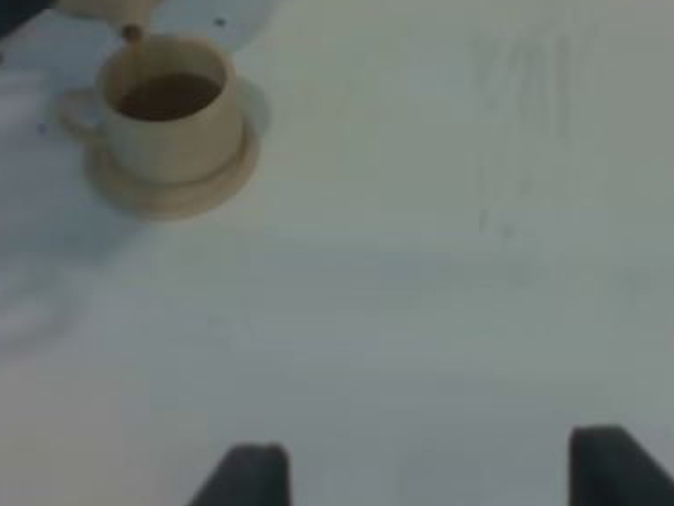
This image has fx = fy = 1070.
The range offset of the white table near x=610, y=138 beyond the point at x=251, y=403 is seventy-one millimetres.
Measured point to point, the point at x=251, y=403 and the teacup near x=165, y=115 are one hundred twenty-eight millimetres apart.
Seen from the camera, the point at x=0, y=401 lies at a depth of three hundred ninety-seven millimetres.
